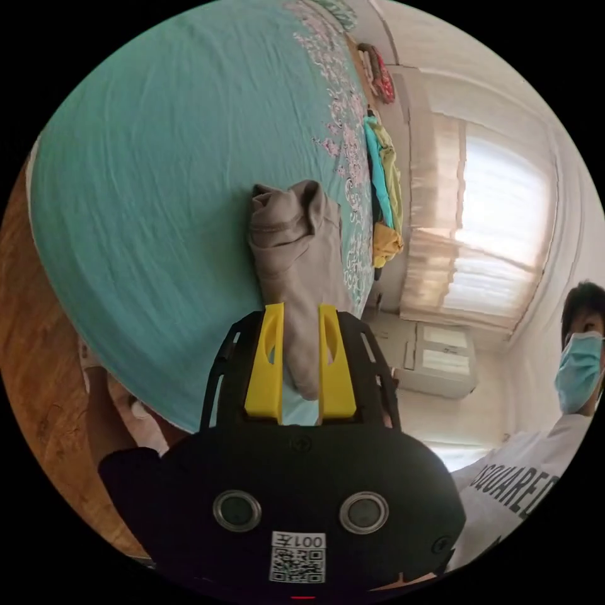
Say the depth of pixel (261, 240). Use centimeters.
Approximately 14.1 centimeters.
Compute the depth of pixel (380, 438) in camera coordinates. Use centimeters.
Looks like 4.6 centimeters.
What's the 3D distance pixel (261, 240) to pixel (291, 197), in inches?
Just about 1.8 inches.
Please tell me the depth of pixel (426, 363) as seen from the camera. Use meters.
Maybe 1.921 meters.
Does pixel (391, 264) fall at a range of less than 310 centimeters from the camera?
yes
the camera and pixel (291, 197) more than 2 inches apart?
yes
